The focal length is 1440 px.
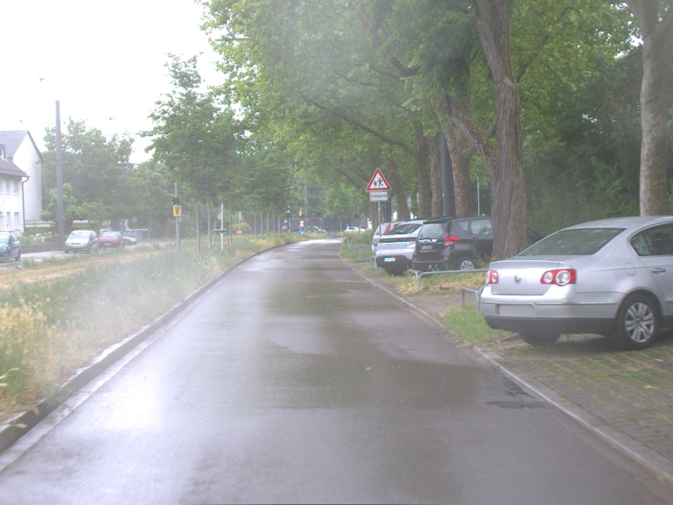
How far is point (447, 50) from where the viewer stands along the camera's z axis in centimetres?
3390

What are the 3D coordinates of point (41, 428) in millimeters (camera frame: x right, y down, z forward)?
(-2203, 1305, 10744)

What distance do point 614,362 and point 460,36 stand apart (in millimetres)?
19556

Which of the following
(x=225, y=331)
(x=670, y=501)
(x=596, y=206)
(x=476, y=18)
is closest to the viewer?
(x=670, y=501)

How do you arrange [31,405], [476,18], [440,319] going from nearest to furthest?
[31,405]
[440,319]
[476,18]

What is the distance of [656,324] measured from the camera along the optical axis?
53.3 feet

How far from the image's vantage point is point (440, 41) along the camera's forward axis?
34.2 m

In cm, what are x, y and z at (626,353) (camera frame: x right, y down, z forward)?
(324, 112, 1618)

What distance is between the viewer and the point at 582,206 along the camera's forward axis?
4695cm

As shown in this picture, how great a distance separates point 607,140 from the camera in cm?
4449

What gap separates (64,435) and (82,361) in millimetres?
3321

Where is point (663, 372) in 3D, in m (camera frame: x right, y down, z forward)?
(3.22, 1.17, 14.29)

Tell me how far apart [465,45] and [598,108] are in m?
10.9

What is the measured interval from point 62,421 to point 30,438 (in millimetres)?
1082

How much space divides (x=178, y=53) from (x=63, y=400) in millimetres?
37022

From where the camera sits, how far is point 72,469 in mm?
9054

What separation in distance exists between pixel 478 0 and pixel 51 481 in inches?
1120

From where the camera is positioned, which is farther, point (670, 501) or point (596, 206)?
point (596, 206)

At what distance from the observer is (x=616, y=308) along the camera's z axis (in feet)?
52.2

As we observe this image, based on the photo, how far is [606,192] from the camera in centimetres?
4456

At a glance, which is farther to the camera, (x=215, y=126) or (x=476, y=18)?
(x=215, y=126)

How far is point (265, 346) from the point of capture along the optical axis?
18.3 m

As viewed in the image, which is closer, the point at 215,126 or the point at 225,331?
the point at 225,331
